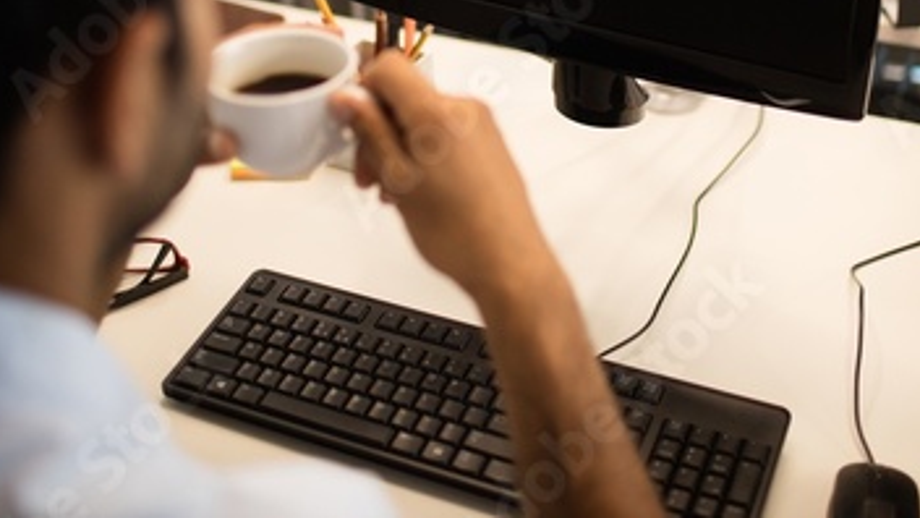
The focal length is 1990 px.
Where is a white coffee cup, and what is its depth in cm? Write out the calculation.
Pixel: (288, 108)
Endpoints: (275, 27), (288, 173)
Apparent size = sqrt((288 - 275)**2 + (173 - 27)**2) = 147 px
Physical size ~ 9.5 cm
Distance = focal length * physical size / apparent size = 1990 * 9.5 / 147 = 128.6 cm
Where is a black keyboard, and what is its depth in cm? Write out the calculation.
Pixel: (450, 396)
Endpoints: (189, 349), (774, 464)
Apparent size = sqrt((774 - 189)**2 + (464 - 349)**2) = 596 px
Physical size ~ 41.9 cm
Distance = focal length * physical size / apparent size = 1990 * 41.9 / 596 = 139.9 cm
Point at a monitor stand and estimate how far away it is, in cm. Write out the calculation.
Pixel: (597, 95)
Endpoints: (555, 79), (641, 111)
Apparent size = sqrt((641 - 555)**2 + (111 - 79)**2) = 92 px
Physical size ~ 7.4 cm
Distance = focal length * physical size / apparent size = 1990 * 7.4 / 92 = 160.1 cm
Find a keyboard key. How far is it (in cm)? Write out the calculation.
Pixel: (328, 419)
Endpoints: (262, 401), (393, 438)
Apparent size = sqrt((393 - 262)**2 + (438 - 401)**2) = 136 px
Physical size ~ 9.4 cm
Distance = focal length * physical size / apparent size = 1990 * 9.4 / 136 = 137.5 cm
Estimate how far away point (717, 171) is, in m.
1.678
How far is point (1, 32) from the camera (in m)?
1.004
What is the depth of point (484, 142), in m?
1.296
